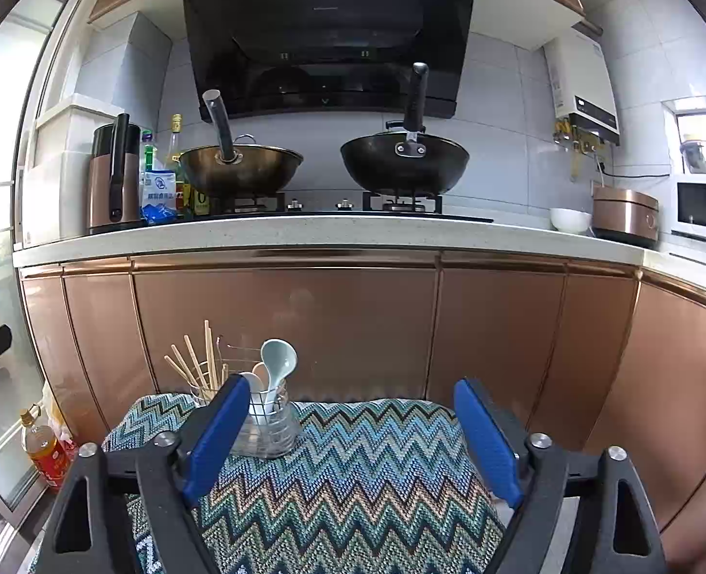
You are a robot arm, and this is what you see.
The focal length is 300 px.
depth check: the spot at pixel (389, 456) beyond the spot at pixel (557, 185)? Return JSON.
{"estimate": false}

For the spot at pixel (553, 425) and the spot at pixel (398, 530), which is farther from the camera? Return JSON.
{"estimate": "spot at pixel (553, 425)"}

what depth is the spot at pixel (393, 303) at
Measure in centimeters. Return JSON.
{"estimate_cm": 49.6}

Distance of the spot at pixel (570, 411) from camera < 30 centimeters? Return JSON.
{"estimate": false}

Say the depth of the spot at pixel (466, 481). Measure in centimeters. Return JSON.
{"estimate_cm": 32.8}

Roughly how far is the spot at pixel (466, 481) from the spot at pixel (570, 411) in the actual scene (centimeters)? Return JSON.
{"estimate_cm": 50.4}

